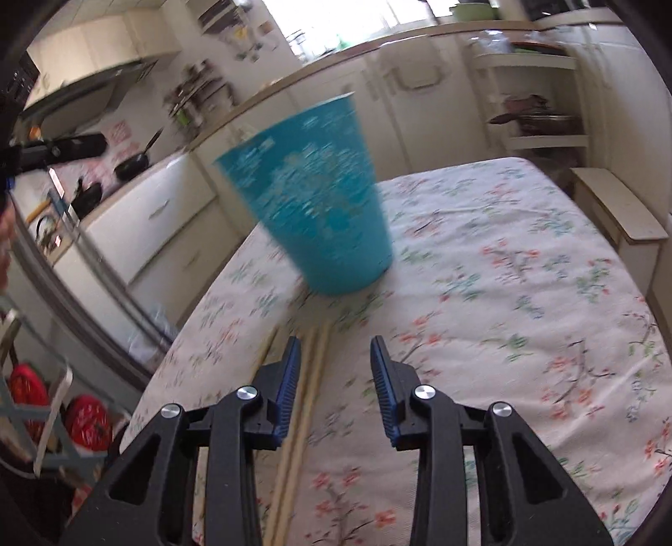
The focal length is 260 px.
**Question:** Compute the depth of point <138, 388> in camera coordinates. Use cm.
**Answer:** The camera is 41.2 cm from point <138, 388>.

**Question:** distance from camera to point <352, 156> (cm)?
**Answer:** Approximately 17.1 cm.

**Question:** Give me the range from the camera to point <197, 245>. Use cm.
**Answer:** Maybe 125.3 cm.

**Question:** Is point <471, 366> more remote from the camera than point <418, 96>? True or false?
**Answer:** false

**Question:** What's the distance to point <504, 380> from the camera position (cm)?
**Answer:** 11.8 cm from the camera.

